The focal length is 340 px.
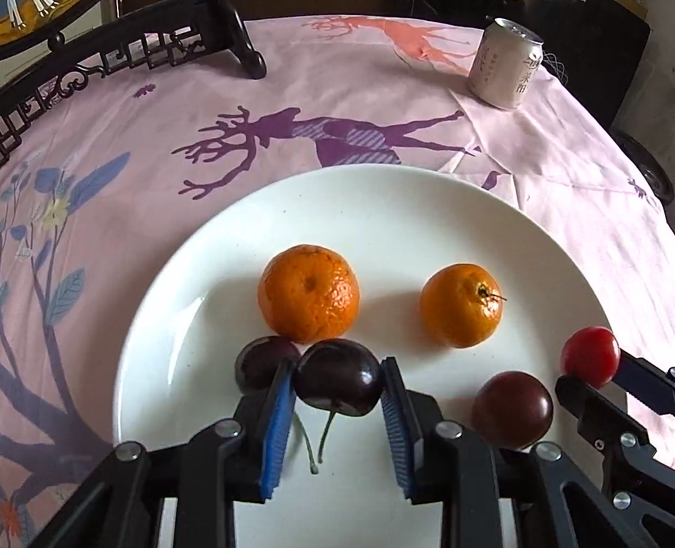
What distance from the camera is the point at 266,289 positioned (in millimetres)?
141

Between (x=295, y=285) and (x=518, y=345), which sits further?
(x=518, y=345)

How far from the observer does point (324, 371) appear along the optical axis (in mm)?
106

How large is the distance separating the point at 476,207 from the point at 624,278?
15.8cm

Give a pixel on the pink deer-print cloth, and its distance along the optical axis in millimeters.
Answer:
(118, 113), 258 millimeters

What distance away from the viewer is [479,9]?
1632mm

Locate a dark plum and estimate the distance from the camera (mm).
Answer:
(511, 409), 118 mm

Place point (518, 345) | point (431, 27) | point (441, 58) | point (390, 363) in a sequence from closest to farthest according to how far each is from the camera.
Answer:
point (390, 363)
point (518, 345)
point (441, 58)
point (431, 27)

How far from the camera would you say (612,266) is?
203 mm

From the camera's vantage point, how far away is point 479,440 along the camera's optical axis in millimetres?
72

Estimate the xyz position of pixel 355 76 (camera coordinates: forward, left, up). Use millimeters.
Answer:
(294, -18, 197)

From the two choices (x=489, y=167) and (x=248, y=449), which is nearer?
(x=248, y=449)

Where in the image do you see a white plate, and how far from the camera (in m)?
(447,195), 0.185 m

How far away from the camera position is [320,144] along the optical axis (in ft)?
0.762

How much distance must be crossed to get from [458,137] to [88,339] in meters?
0.305

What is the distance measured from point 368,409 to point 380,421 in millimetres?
46

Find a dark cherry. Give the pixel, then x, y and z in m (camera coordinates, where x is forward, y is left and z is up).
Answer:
[337, 382], at (0.104, 0.000, -0.034)

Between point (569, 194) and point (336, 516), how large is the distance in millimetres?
285

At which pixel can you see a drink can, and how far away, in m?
(506, 63), 0.248 m

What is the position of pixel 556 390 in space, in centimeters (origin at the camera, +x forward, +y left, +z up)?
(12.5, -10.2, -5.4)

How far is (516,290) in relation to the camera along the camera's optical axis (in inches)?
6.99

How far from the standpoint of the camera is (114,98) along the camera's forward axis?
275 millimetres
